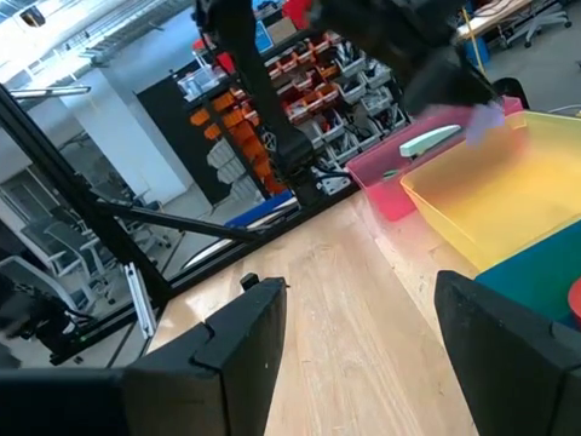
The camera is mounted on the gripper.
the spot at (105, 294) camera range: 154.5 in
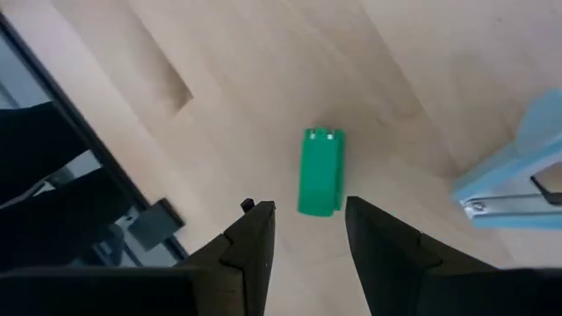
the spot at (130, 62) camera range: 6.6 in
